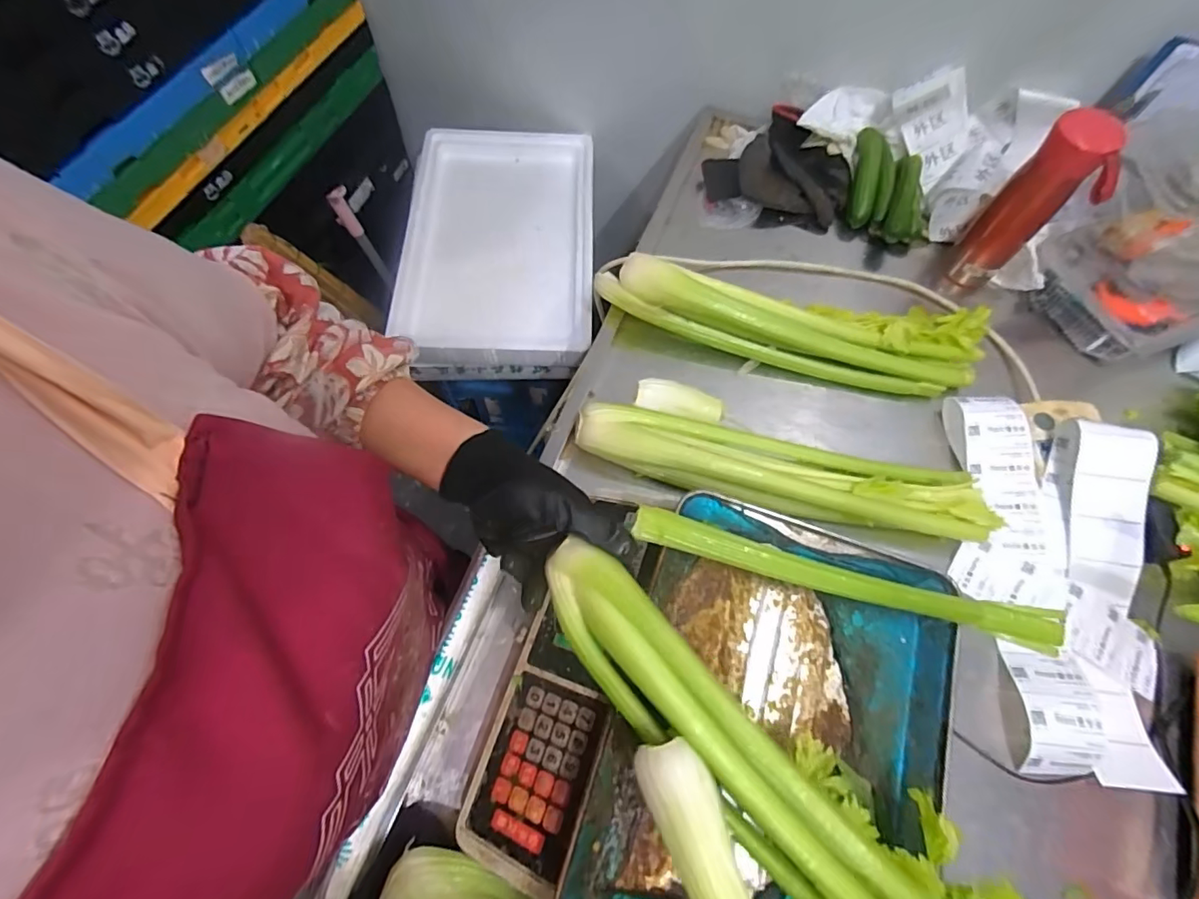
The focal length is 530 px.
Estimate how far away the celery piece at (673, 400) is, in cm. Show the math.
Edge pixels: (637, 390), (724, 409)
Physical size ≈ 10.3 cm
Size in the image = √((724 - 637)² + (409 - 390)²) = 89 px
Distance from the camera = focal length × physical size / size in the image = 530 × 10.3 / 89 = 61.3 cm
